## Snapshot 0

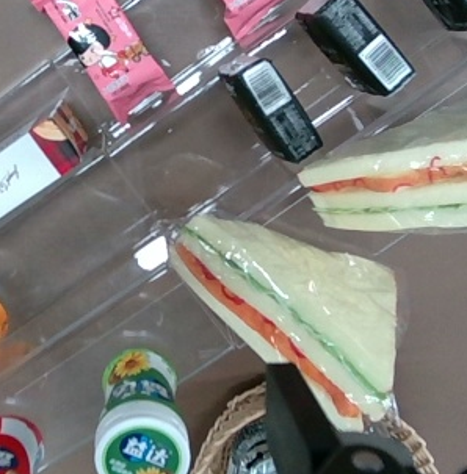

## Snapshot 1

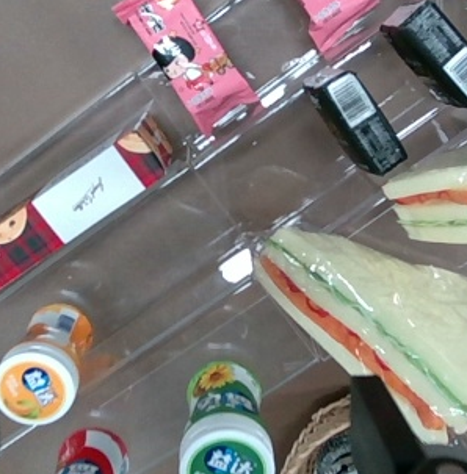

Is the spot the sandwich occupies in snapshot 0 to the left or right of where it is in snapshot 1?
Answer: left
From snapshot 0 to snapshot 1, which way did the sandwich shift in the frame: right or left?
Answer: right
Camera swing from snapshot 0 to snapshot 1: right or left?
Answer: left
